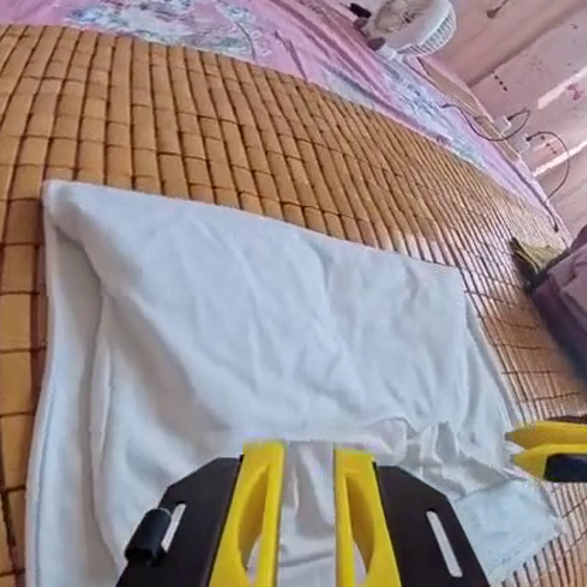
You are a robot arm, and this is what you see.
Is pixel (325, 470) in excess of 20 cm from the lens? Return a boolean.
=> True
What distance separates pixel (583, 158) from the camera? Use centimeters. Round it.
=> 149 cm.
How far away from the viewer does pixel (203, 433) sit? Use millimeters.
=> 217 mm.
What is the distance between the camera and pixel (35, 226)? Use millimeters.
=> 244 mm.
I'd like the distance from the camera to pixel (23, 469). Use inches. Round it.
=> 6 in.
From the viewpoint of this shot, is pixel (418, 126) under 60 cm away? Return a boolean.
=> False
